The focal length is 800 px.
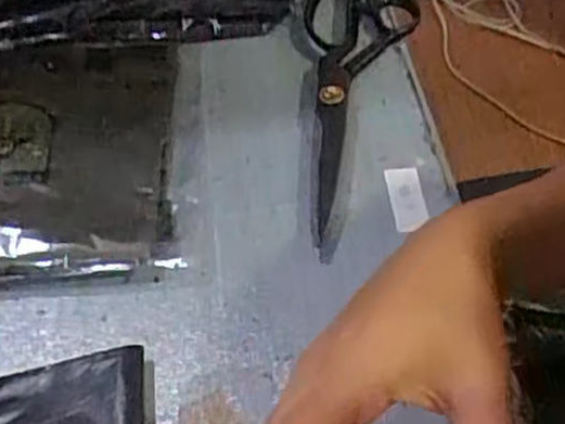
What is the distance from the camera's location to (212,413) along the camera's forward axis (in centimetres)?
40.3

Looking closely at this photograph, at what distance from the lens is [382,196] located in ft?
1.58

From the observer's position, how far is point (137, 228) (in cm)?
47.1

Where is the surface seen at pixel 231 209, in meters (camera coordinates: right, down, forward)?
(-0.030, -0.001, 0.485)

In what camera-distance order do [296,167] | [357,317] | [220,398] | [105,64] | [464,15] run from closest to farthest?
[357,317], [220,398], [296,167], [105,64], [464,15]

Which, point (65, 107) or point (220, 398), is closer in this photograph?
point (220, 398)

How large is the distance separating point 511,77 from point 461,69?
9.7 centimetres

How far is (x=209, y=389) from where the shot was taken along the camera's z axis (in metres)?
0.41

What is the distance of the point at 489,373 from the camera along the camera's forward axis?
0.849 feet

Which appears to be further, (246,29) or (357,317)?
(246,29)

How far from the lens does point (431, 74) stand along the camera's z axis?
1523mm

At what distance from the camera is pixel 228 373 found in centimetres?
41.6

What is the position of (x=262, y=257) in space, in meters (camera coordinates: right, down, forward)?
(-0.011, 0.026, 0.460)

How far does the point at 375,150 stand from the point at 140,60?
0.19m

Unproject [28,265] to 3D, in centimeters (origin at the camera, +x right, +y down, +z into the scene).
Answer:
(-14.1, 3.0, 45.8)

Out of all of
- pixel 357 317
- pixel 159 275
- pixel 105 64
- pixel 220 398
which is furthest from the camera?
pixel 105 64

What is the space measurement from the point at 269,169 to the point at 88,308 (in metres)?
0.14

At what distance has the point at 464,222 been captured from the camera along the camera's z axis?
31.4 cm

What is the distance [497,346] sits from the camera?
26.4 centimetres

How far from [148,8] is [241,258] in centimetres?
22.8

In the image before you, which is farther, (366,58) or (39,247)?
(366,58)

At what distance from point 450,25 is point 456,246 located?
1.36 m

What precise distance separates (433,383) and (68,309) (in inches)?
9.94
